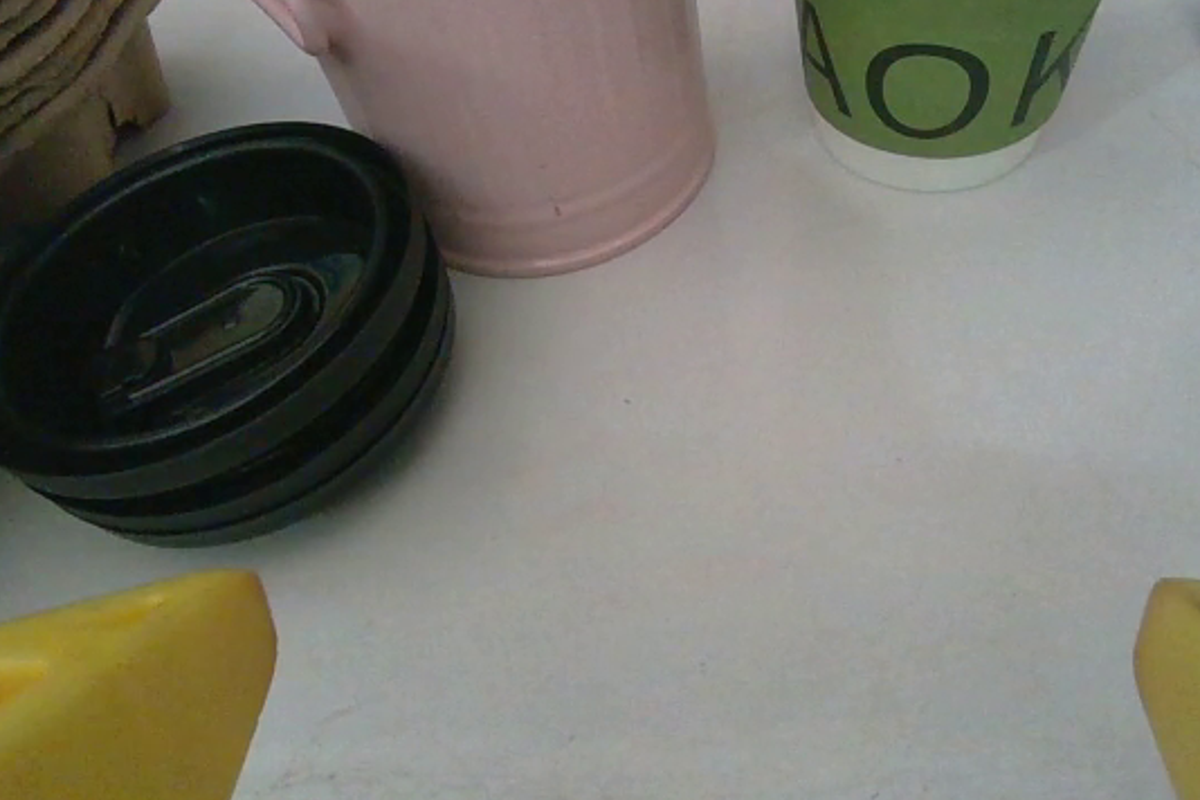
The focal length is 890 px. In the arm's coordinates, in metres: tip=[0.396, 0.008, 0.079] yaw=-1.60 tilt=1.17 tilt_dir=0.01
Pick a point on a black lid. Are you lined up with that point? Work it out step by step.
Black lid: at (221, 326)
Spot straight below the gripper: (739, 769)
Gap right in the image: about -0.105 m
Gap up in the image: about 0.079 m
Image right, in the arm's axes = (cos(yaw), sin(yaw)) = (cos(-1.60), sin(-1.60)) = (-0.029, -1.000)
Image up, in the arm's axes = (-sin(yaw), cos(yaw)) = (1.000, -0.029)
Move = gap right * image right + gap up * image up = -0.105 * (-0.029, -1.000) + 0.079 * (1.000, -0.029) = (0.082, 0.103) m
Target = tip + move = (0.396, 0.008) + (0.082, 0.103) = (0.478, 0.111) m
Distance to move = sqrt(0.082^2 + 0.103^2) = 0.132 m
Lined up (within 0.02 m)? 0.132 >= 0.02, so no
